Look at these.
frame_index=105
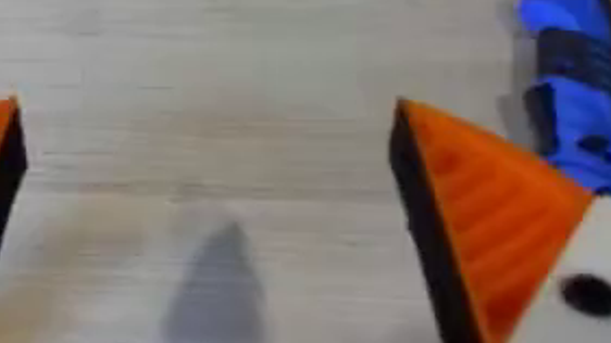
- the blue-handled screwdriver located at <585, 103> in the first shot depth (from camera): 39.6 cm
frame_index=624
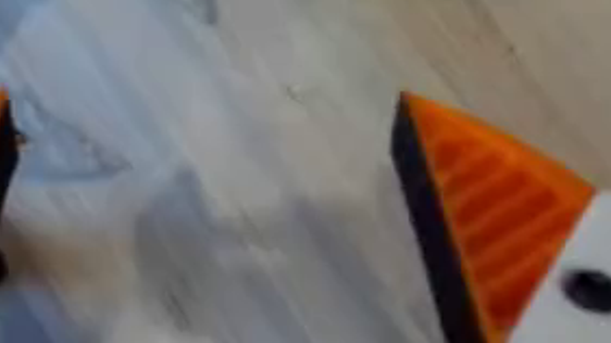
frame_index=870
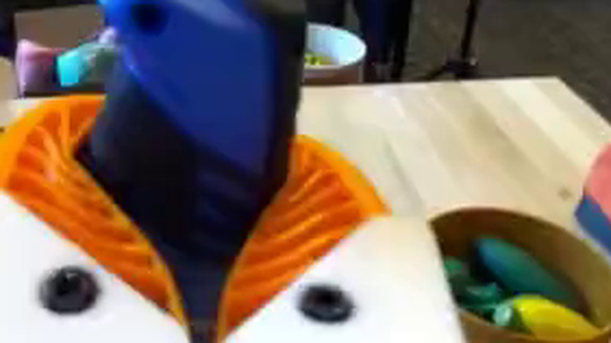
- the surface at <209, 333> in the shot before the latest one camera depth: 46.8 cm
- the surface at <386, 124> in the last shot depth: 93.5 cm
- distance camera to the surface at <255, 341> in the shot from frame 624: 46.9 cm
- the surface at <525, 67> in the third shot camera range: 324.8 cm
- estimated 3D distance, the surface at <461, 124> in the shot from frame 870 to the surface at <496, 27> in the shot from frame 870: 274.9 cm
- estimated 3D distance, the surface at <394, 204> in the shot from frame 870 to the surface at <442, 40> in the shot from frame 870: 256.8 cm
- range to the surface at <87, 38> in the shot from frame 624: 45.8 cm
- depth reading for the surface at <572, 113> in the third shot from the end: 39.7 cm
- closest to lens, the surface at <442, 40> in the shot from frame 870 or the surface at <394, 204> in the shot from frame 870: the surface at <394, 204> in the shot from frame 870
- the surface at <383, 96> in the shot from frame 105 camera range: 43.4 cm
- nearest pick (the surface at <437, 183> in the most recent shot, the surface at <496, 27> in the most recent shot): the surface at <437, 183> in the most recent shot
